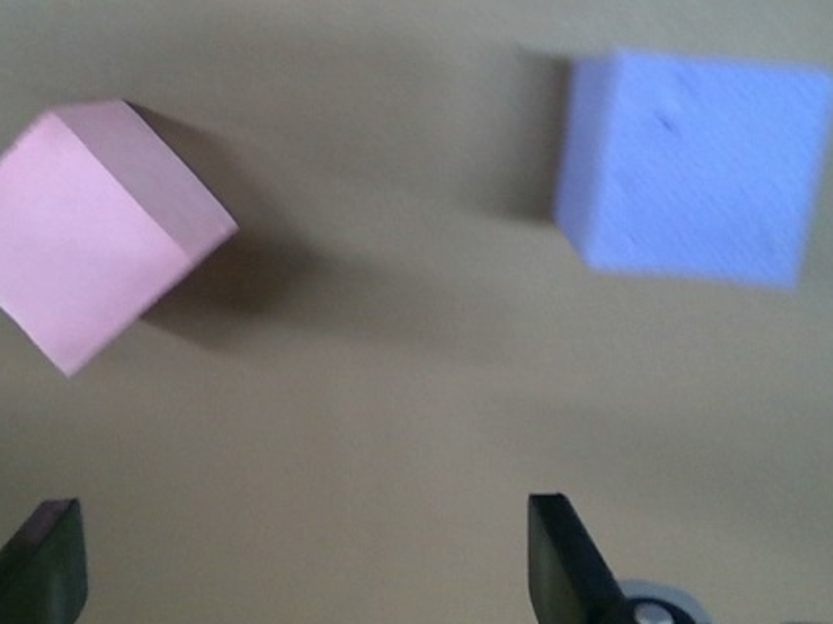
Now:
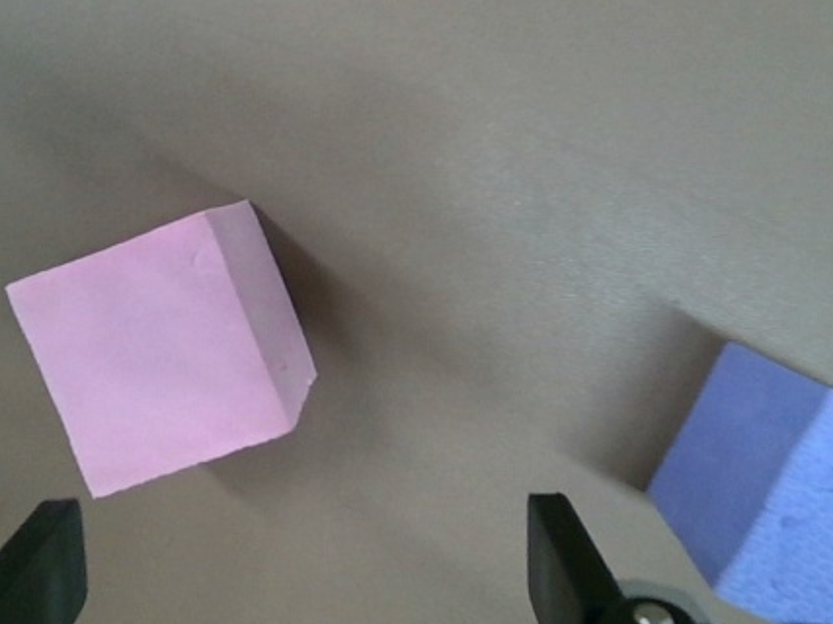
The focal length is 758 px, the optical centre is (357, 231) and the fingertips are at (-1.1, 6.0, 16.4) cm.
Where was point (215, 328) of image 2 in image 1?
[100, 201]
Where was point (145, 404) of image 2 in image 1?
[72, 284]
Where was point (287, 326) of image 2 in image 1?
[186, 189]
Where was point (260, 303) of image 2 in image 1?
[139, 171]
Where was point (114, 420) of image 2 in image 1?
[54, 306]
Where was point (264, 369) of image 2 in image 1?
[150, 219]
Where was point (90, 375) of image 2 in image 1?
[22, 277]
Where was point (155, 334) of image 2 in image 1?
[56, 224]
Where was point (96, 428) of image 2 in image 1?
[44, 318]
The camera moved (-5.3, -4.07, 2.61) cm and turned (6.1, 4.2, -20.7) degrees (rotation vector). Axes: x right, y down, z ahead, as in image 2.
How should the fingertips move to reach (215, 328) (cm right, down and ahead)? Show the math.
Match in image 1: (100, 201)
Lens distortion: small
With the camera's turn undone = (100, 201) rotated by (-6.1, -4.2, 20.7) degrees = (53, 179)
Parallax in x = 53 − 215 = -162 px
Pixels from centre = 53 − 357 = -304 px
Depth = (focal length × move right − pixels from centre × move ahead) ÷ parallax = (758 × (-5.3) − (-304) × 2.61) ÷ (-162) = (-4017.4 − (-793.44)) ÷ (-162) = -3223.96 ÷ (-162) = 19.9 cm
Right of the camera = (x − centre x) × depth ÷ focal length = (215 − 357) × 19.9 ÷ 758 = -3.7 cm
Down from the camera = (y − centre y) × depth ÷ focal length = (328 − 231) × 19.9 ÷ 758 = 2.5 cm
Offset = (right, down, depth) − fingertips = (-3.7, 2.5, 19.9) − (-1.1, 6.0, 16.4) = (-2.6, -3.5, 3.5) cm
Between the fingers? no
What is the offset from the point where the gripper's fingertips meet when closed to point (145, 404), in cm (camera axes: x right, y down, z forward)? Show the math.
Match in image 1: (72, 284)
Lens distortion: small
With the camera's turn undone = (72, 284) rotated by (-6.1, -4.2, 20.7) degrees = (-9, 248)
Parallax in y = 248 − 404 = -156 px
Pixels from centre = 248 − 231 = 17 px
Depth = (focal length × move down − pixels from centre × move ahead) ÷ parallax = (758 × (-4.07) − 17 × 2.61) ÷ (-156) = (-3085.06 − 44.37) ÷ (-156) = -3129.43 ÷ (-156) = 20.1 cm
Right of the camera = (x − centre x) × depth ÷ focal length = (145 − 357) × 20.1 ÷ 758 = -5.6 cm
Down from the camera = (y − centre y) × depth ÷ focal length = (404 − 231) × 20.1 ÷ 758 = 4.6 cm
Offset = (right, down, depth) − fingertips = (-5.6, 4.6, 20.1) − (-1.1, 6.0, 16.4) = (-4.5, -1.4, 3.7) cm
Between the fingers? no
